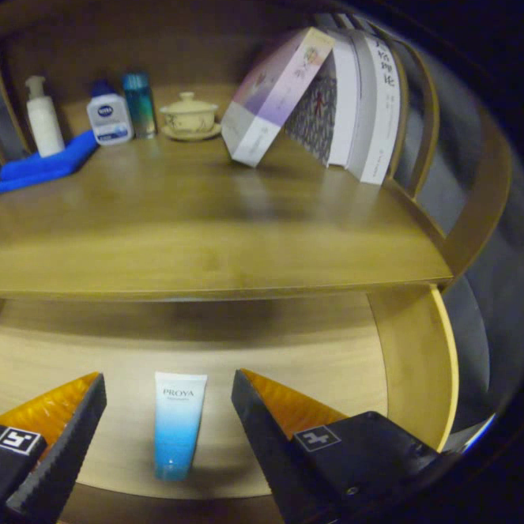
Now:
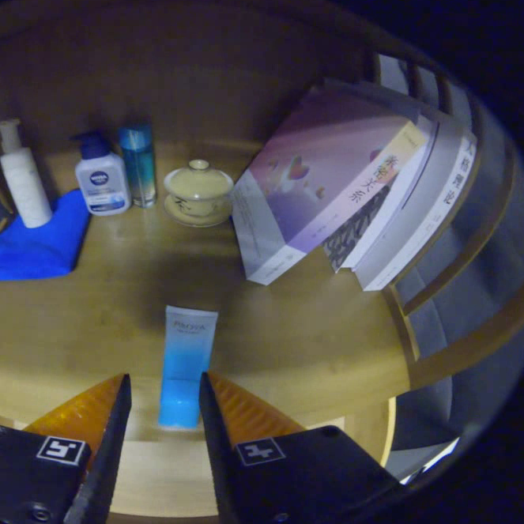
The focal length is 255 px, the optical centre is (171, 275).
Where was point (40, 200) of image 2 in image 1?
[55, 133]
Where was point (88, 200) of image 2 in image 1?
[96, 130]
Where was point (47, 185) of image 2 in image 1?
[63, 125]
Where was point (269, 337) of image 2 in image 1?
[256, 197]
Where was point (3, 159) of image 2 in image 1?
[29, 103]
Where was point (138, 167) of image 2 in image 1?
[139, 107]
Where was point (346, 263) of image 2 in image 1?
[334, 157]
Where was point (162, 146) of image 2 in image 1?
[158, 89]
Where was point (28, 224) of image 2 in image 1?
[43, 153]
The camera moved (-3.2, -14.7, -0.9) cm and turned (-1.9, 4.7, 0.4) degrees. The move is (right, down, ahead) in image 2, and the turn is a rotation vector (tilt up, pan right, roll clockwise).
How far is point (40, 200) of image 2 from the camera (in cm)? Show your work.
Match in image 1: (55, 133)
Lens distortion: too large to triangulate
Depth by eye: about 30.1 cm
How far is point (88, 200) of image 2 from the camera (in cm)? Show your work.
Match in image 1: (96, 130)
Lens distortion: too large to triangulate
Depth by eye: about 30.3 cm
